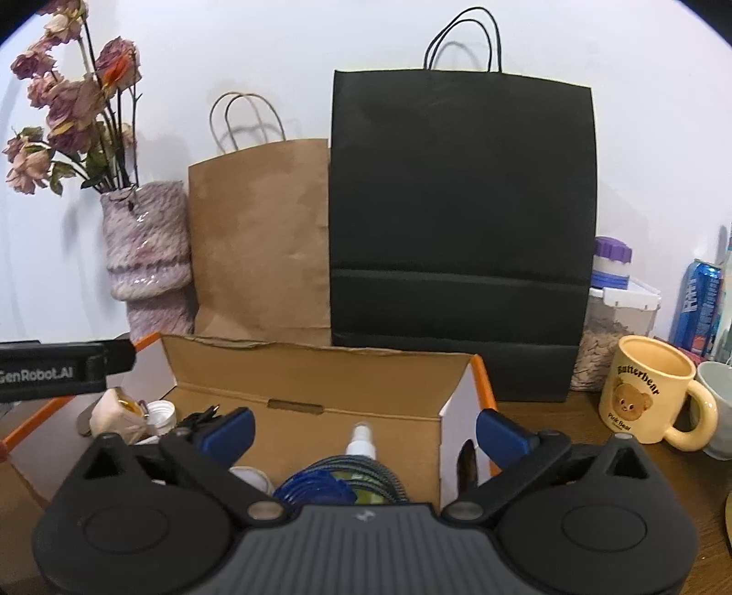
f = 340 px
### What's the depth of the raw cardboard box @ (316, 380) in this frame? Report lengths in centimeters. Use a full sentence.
The distance from the camera to the raw cardboard box @ (316, 380) is 31.0cm.

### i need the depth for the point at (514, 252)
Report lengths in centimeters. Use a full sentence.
From the viewpoint of this photo, the point at (514, 252) is 28.1cm away.

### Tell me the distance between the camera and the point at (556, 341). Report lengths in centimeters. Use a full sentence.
The point at (556, 341) sits 29.9cm from the camera.

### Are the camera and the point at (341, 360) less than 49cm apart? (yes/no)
yes

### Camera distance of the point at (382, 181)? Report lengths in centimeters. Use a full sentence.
The depth of the point at (382, 181) is 28.4cm.

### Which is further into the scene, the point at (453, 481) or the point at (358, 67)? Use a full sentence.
Between the point at (453, 481) and the point at (358, 67), the object deeper in the scene is the point at (358, 67).

